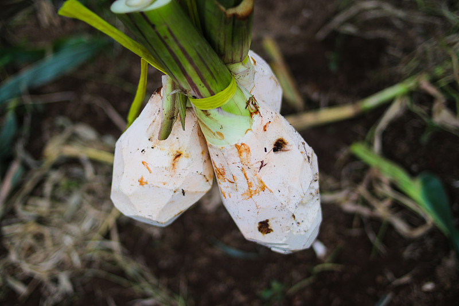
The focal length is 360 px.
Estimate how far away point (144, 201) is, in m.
0.35
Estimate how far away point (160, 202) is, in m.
0.35
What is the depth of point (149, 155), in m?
0.33
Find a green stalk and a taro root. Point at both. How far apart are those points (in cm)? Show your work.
Green stalk: at (168, 108), depth ≈ 30.2 cm
Taro root: at (160, 167), depth ≈ 33.0 cm
Offset in the image plane ≈ 5.2 cm
Depth offset = 33.0 − 30.2 = 2.8 cm
Distance = √(offset in the image plane² + depth offset²) = √(5.2² + 2.8²) = 5.9 cm
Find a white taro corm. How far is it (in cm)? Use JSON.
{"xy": [271, 183], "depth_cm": 32.5}
